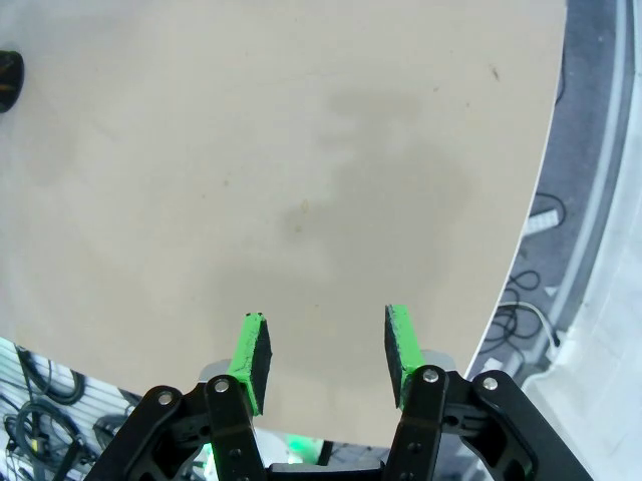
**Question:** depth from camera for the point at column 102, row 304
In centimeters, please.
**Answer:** Roughly 37.2 cm.

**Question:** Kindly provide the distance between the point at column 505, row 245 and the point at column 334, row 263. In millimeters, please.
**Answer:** The distance is about 181 mm.

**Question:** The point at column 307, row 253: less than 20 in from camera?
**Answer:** yes

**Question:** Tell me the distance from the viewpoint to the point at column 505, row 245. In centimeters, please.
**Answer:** Its depth is about 34.9 cm.

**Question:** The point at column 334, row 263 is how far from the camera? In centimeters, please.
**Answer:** 35.4 cm from the camera.

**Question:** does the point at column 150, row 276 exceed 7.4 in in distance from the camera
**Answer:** yes

